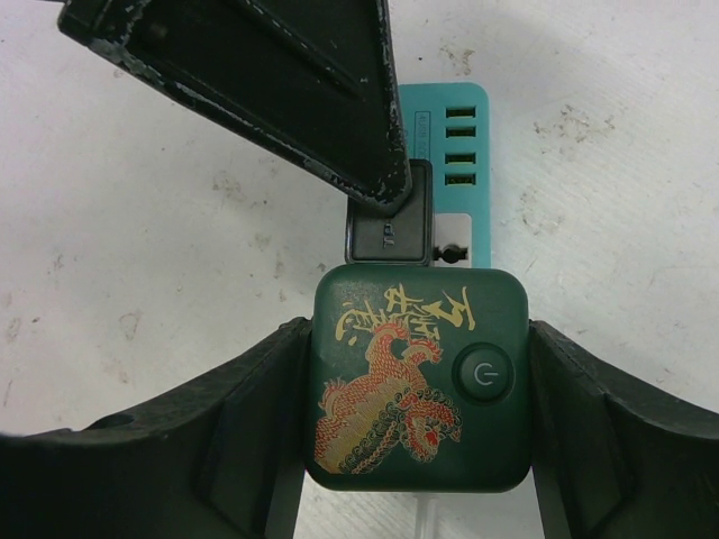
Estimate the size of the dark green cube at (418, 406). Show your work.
Real size ~ 5.4 cm
Opposite edges: (417, 489), (420, 267)
Apparent size = sqrt((420 - 417)**2 + (489 - 267)**2) = 222 px
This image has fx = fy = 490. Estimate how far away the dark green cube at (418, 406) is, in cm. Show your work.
Depth = focal length * real size / apparent size = 490 * 5.4 / 222 = 11.9 cm
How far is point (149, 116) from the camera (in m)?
0.258
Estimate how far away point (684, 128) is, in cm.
23.0
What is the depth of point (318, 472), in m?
0.114
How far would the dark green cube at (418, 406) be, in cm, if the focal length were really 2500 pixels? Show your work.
Depth = focal length * real size / apparent size = 2500 * 5.4 / 222 = 60.8 cm
